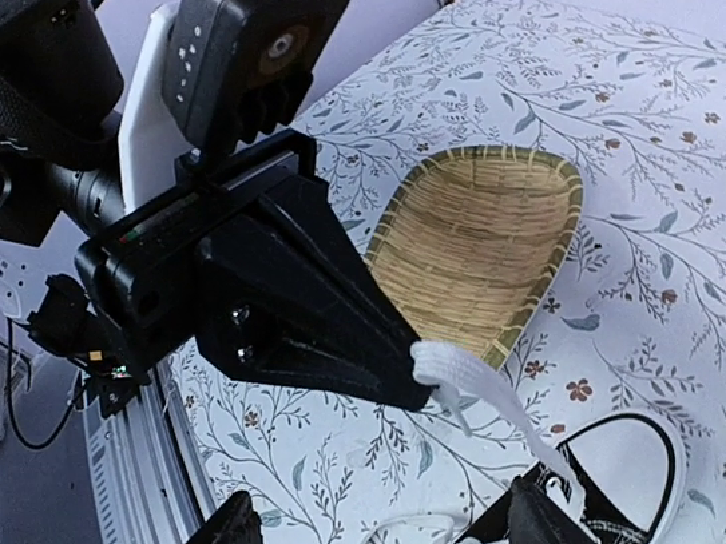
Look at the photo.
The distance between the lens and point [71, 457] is 474 mm.
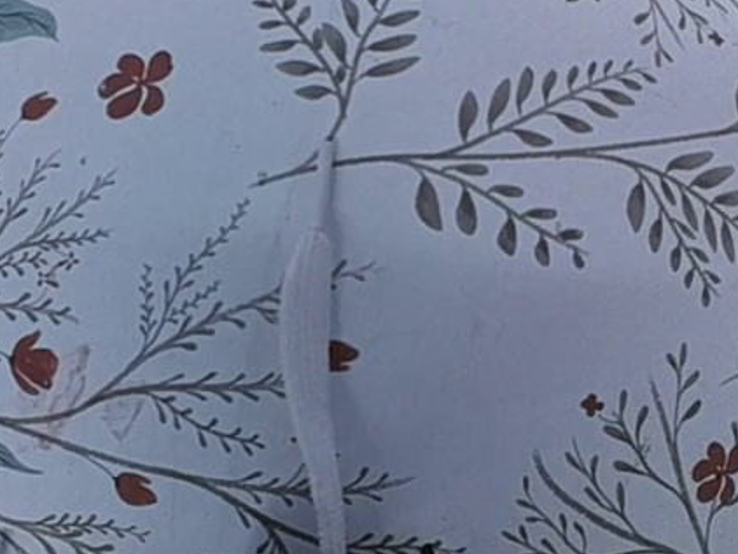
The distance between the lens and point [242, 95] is 112 mm.
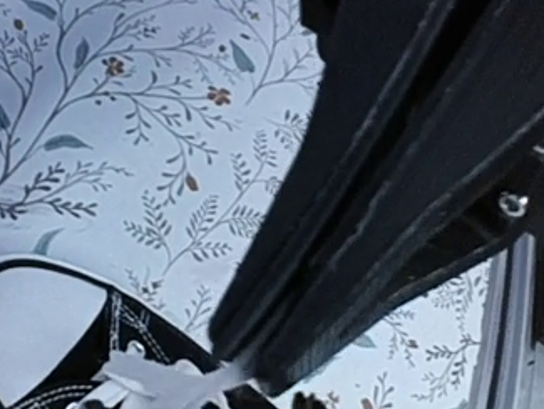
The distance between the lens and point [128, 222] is 299 mm.
